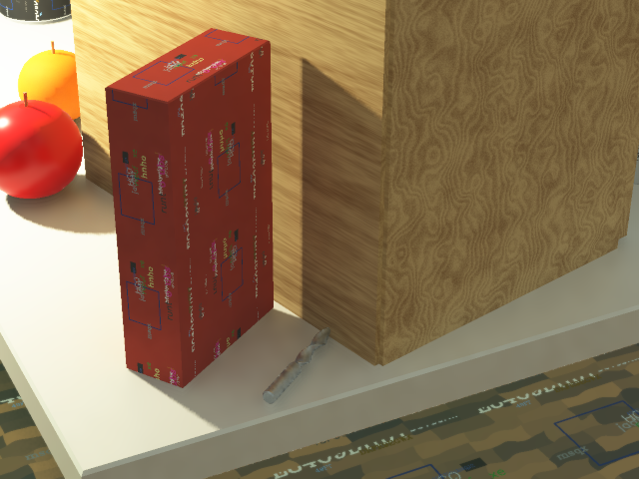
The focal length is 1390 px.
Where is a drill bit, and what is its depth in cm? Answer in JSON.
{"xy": [295, 367], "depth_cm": 78.9}
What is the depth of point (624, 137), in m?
0.879
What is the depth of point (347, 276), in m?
0.796
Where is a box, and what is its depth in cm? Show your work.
Pixel: (193, 202)
Opposite edges: (187, 41), (192, 379)
Span in pixels = √((192 - 187)² + (379 - 41)²) = 338 px
Physical span ≈ 19.0 cm
Distance from the camera = focal length · physical span / span in pixels = 1390 · 19.0 / 338 = 78.1 cm
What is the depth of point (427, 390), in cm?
80.9
